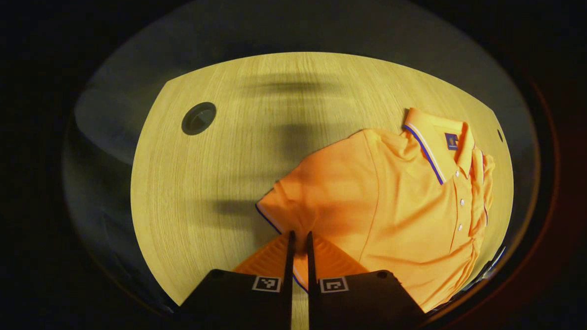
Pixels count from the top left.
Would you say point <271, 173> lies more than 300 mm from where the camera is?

nope

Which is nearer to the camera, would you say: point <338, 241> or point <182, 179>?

point <338, 241>

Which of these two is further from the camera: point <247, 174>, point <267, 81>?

point <267, 81>

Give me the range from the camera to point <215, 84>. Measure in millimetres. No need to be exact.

198

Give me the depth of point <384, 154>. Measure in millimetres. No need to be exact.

154

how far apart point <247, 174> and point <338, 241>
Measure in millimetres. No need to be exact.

117

